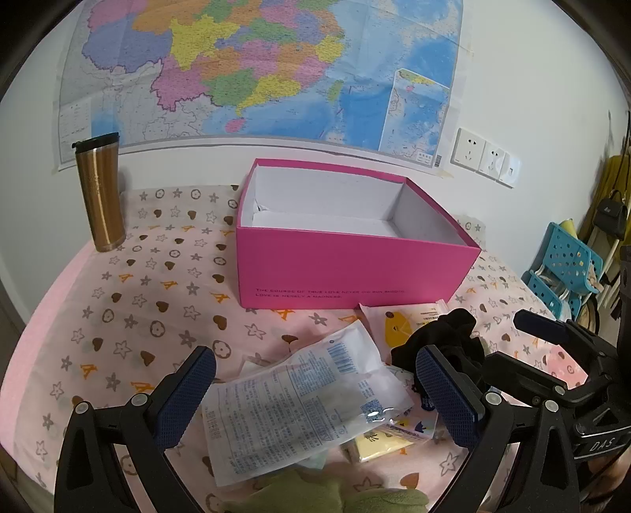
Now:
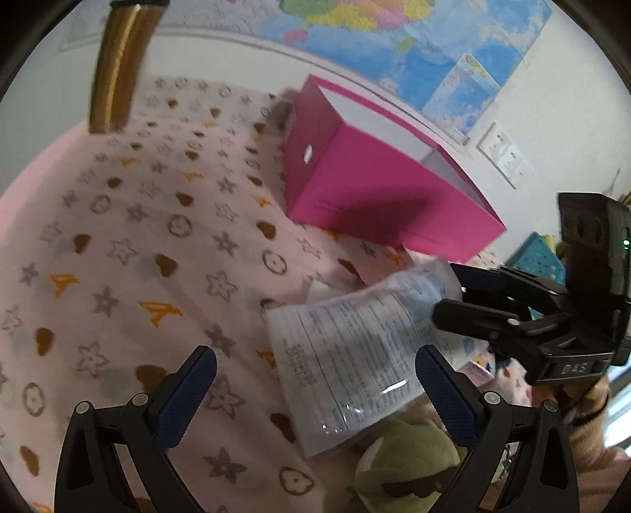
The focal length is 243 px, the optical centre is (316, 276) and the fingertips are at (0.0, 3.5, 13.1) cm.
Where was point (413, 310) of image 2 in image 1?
[300, 384]
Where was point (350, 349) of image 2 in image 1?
[244, 416]
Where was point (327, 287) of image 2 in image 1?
[255, 365]
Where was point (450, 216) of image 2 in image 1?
[401, 265]
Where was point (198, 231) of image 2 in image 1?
[169, 331]
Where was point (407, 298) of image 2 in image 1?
[298, 374]
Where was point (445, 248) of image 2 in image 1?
[413, 293]
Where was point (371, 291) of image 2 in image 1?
[276, 368]
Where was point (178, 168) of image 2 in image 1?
[159, 279]
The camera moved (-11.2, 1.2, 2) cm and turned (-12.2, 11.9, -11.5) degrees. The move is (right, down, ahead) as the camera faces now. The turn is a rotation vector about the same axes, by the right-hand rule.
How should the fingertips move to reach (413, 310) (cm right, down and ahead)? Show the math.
Same point in image 1: (300, 384)
Lens distortion: small
With the camera's turn undone = (300, 384) rotated by (12.2, -11.9, 11.5) degrees = (235, 320)
Parallax in x = 235 − 413 = -178 px
Pixels from centre = 235 − 316 = -81 px
Depth = (focal length × move right − pixels from centre × move ahead) / parallax = (243 × (-11.2) − (-81) × 2) / (-178) = (-2721.6 − (-162)) / (-178) = -2559.6 / (-178) = 14.4 cm
Right of the camera ≈ 6.1 cm
Down from the camera ≈ 2.2 cm
Offset = (right, down, depth) − fingertips = (6.1, 2.2, 14.4) − (0.0, 3.5, 13.1) = (6.1, -1.3, 1.3) cm
Would closing now pinch that exact spot? no
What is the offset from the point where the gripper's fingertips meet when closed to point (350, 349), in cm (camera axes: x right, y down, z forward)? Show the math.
Same point in image 1: (244, 416)
Lens distortion: too large to triangulate
Estimated depth ≈ 12.3 cm
Right of the camera = (x − centre x) × depth / focal length = (350 − 316) × 12.3 / 243 = 1.7 cm
Down from the camera = (y − centre y) × depth / focal length = (349 − 276) × 12.3 / 243 = 3.7 cm
Offset = (right, down, depth) − fingertips = (1.7, 3.7, 12.3) − (0.0, 3.5, 13.1) = (1.7, 0.2, -0.8) cm
Would closing now pinch that exact spot? yes
